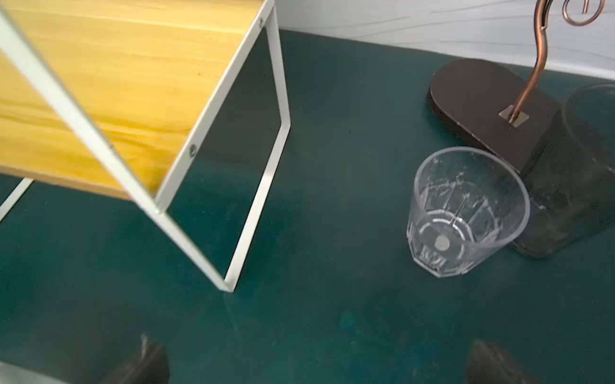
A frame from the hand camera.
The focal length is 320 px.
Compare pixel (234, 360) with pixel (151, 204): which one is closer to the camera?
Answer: pixel (151, 204)
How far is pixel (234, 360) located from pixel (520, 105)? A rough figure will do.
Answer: 38 centimeters
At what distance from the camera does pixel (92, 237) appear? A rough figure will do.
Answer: 35 centimeters
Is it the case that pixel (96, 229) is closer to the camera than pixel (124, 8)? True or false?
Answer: false
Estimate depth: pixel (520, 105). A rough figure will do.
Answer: 35 centimeters
